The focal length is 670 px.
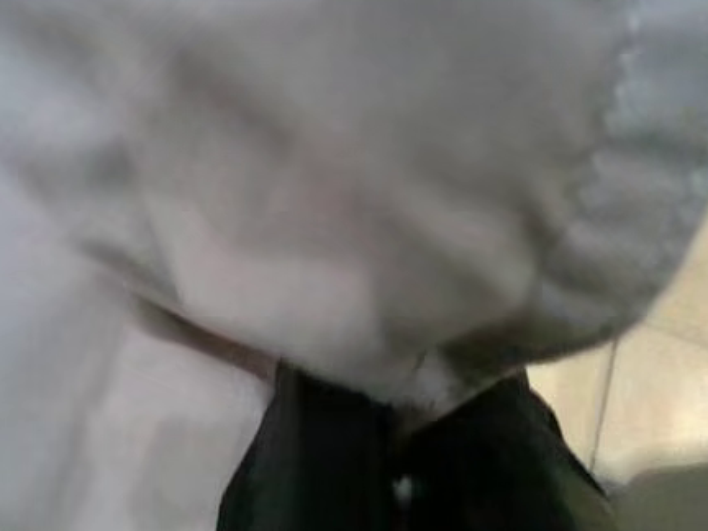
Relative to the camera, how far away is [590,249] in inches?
2.62

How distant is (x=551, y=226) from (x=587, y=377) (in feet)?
2.367

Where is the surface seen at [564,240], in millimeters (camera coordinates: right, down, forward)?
(21, -2, 67)

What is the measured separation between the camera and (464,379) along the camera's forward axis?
0.067 m

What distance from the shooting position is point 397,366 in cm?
6.8

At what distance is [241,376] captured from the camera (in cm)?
9.4

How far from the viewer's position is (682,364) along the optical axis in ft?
2.526

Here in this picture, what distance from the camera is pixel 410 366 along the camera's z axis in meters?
0.068

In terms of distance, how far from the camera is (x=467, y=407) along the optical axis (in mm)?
64

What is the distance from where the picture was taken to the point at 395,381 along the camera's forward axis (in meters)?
0.067

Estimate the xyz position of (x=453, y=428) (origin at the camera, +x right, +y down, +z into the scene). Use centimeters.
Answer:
(0.9, 1.6, 6.3)

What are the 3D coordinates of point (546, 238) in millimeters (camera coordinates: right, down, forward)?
(19, -3, 67)

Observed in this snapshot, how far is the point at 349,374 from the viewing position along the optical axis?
0.068 m
